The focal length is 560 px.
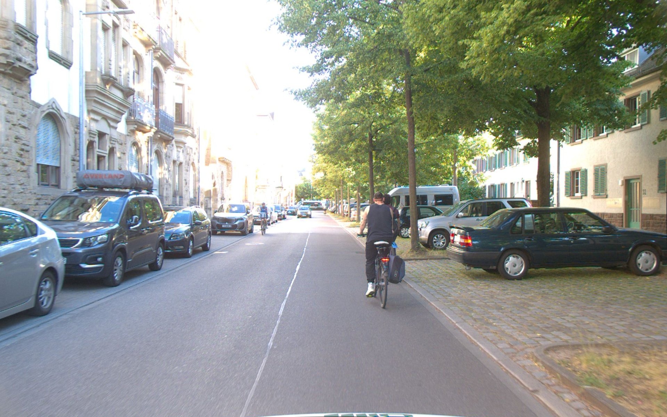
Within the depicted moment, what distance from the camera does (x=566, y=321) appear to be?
744 cm

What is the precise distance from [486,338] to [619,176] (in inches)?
887

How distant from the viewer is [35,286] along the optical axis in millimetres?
7463

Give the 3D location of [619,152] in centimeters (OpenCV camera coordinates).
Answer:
(1305, -234, 2606)

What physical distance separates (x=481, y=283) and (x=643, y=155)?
16951mm

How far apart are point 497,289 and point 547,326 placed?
9.98 ft

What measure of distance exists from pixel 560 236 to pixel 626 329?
4.89m

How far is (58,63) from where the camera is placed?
16492 millimetres

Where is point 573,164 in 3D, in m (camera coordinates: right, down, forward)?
(12.90, -2.15, 30.87)

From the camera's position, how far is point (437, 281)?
37.4ft

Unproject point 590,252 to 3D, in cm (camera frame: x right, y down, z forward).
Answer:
(517, 93, 1154)

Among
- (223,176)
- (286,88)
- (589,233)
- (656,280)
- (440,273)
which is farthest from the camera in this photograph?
(223,176)

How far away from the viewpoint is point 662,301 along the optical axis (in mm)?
8600

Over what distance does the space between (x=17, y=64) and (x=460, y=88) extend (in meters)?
12.0

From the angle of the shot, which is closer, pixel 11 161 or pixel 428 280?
pixel 428 280

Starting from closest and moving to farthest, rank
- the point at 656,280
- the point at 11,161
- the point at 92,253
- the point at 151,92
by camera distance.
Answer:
the point at 92,253, the point at 656,280, the point at 11,161, the point at 151,92

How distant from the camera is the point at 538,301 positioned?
353 inches

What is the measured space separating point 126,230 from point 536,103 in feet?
57.0

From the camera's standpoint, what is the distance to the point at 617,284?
34.2 ft

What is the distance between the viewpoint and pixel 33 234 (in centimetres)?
769

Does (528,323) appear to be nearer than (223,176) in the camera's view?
Yes

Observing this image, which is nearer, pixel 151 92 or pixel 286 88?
pixel 286 88

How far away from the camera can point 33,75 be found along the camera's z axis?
14.4 metres
